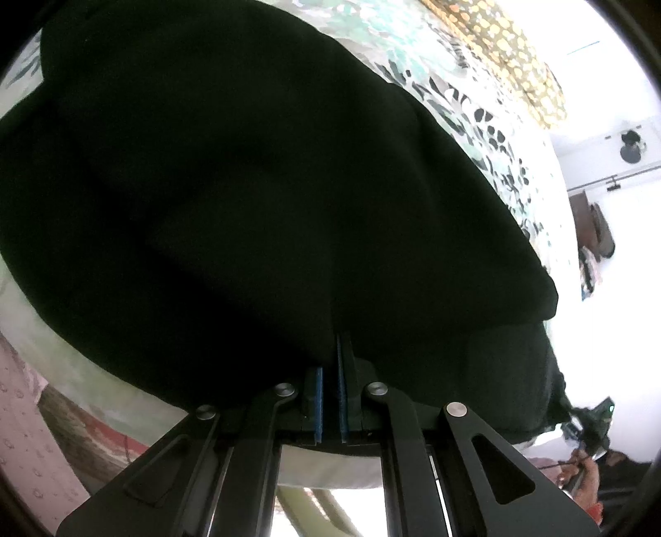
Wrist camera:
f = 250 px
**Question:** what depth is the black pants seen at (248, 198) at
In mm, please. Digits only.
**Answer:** 108

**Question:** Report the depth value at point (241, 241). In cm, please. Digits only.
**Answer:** 10.2

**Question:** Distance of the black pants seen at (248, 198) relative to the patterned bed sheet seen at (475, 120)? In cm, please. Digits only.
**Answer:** 44.5

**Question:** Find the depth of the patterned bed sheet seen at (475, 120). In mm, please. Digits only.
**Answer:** 336

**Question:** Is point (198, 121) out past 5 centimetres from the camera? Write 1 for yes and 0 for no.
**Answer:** 1

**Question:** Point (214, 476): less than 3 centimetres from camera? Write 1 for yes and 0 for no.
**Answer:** 0

